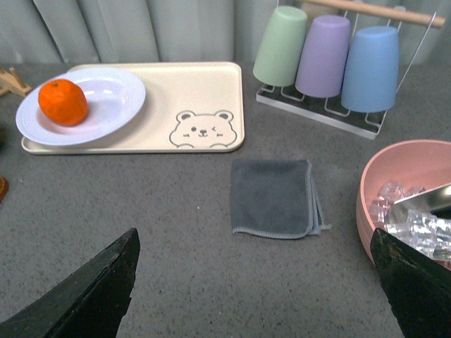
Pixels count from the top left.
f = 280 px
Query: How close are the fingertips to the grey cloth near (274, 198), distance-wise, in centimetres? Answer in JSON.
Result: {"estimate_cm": 31.5}
